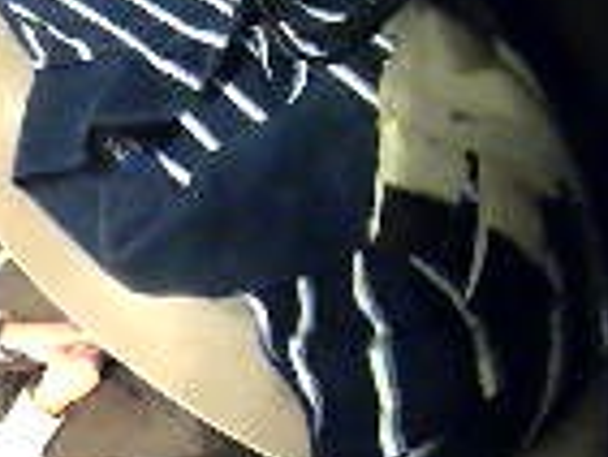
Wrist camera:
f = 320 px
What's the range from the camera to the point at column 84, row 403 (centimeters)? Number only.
36.9

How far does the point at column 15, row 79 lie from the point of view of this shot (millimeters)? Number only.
202

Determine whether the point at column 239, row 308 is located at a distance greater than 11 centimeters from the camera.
Yes.

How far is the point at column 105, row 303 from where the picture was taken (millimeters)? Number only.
189

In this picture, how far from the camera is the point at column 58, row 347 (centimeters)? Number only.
36.4

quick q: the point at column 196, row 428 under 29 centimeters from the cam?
No.

